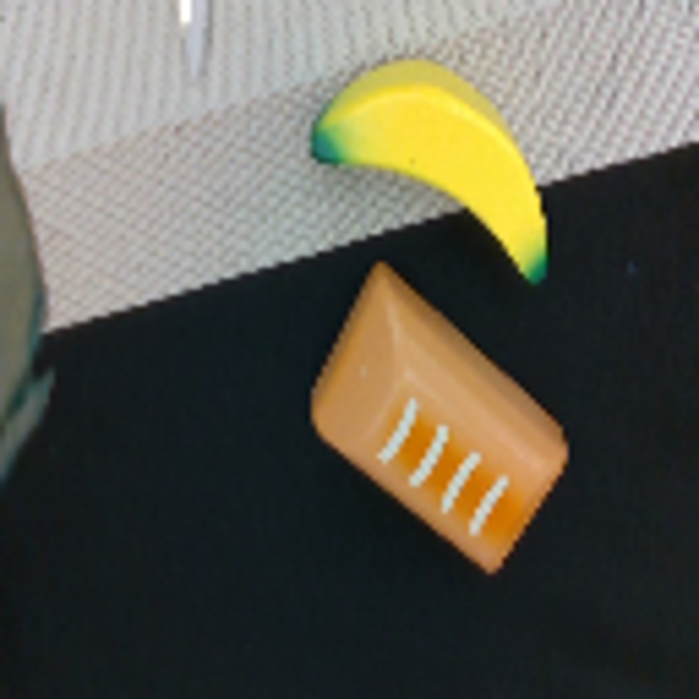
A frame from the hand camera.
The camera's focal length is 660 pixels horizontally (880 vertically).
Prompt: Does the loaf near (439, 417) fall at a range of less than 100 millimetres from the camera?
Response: nope

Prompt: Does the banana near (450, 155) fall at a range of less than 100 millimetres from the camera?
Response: nope

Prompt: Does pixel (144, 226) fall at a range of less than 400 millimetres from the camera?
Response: yep

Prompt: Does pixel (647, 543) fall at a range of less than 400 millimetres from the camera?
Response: yep

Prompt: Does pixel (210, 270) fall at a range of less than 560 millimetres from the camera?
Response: yep

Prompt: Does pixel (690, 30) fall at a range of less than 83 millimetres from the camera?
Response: nope

